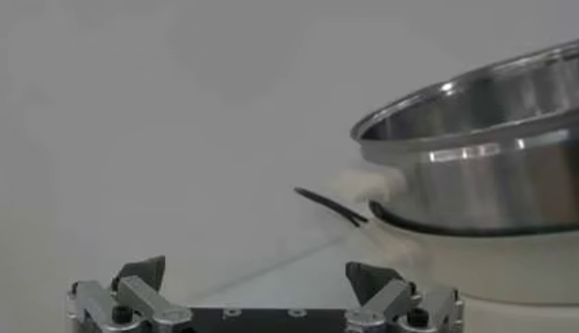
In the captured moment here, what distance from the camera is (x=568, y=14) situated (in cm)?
82.1

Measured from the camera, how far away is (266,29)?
2.286 ft

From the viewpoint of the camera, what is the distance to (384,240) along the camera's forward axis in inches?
16.19

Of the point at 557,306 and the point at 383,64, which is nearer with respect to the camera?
the point at 557,306

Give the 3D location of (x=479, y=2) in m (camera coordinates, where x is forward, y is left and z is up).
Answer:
(0.774, -0.309, 0.270)

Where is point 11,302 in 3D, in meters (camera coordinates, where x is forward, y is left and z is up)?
(0.662, 0.440, -0.216)

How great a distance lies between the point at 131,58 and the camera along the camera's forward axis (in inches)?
25.97

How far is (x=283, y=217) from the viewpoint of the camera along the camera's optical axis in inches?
29.72

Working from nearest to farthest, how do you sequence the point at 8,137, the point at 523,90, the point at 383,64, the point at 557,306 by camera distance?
the point at 557,306 < the point at 523,90 < the point at 8,137 < the point at 383,64

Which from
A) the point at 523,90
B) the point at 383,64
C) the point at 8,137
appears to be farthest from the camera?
the point at 383,64

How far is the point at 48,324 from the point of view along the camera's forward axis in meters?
0.667

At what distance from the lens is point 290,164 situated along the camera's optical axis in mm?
741

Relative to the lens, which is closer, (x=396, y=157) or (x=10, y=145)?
(x=396, y=157)

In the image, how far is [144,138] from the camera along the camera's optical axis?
68.1cm

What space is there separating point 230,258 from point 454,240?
0.456m

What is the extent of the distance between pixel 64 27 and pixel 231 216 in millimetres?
389

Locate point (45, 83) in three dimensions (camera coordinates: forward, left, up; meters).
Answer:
(0.638, 0.370, 0.125)

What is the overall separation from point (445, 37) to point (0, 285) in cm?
82.3

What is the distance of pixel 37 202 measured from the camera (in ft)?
2.156

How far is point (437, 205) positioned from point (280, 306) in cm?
37.3

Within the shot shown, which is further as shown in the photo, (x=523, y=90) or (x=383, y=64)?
(x=383, y=64)

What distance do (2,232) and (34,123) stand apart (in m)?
0.180

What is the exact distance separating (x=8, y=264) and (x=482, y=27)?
860mm
